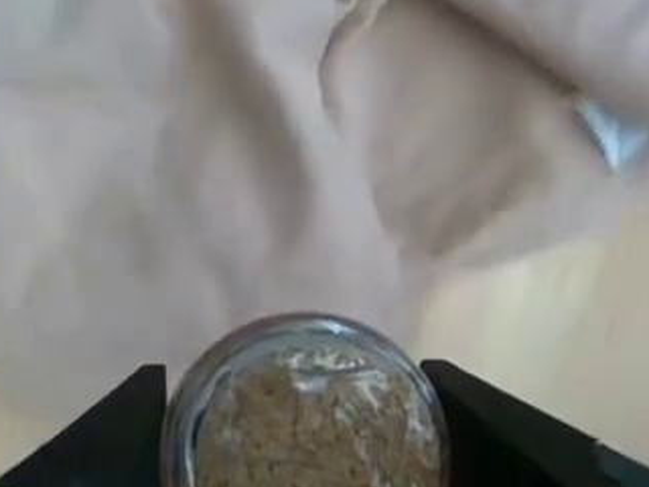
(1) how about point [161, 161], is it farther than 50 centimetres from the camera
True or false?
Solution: false
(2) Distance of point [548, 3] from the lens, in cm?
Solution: I'd say 20.6 centimetres.
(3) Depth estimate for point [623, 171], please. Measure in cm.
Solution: It's 22.3 centimetres away.
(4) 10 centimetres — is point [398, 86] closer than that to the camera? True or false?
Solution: false
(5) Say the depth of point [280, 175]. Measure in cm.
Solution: It's roughly 19.7 centimetres from the lens.
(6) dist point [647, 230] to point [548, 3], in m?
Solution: Around 0.080 metres, point to point.
